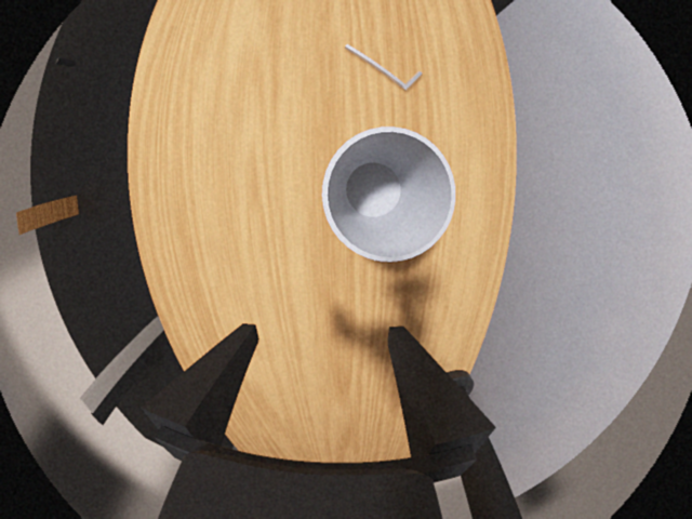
### Find which of the hex key at (385, 71) and the point at (254, 278) lies farther from the camera.
The point at (254, 278)

### Guess how far the cup at (388, 194) is from the lens.
8.7 inches

### Looking at this photo, what's the depth of the point at (542, 364)?
16.6 inches

### Can you measure the point at (580, 240) to the hex key at (385, 71)?
21.3 inches

### From where the camera is, is the point at (602, 282) the more distant one compared to the point at (385, 149)? Answer yes or no.
Yes

### Report the depth difference of the point at (174, 372) with respect to the point at (478, 45).
55.0 inches

### What's the distance to the point at (580, 240) from the camera position?
13.0 inches

### Compute the norm of the vector from the point at (174, 372) to the cup at (388, 194).
94.7 inches

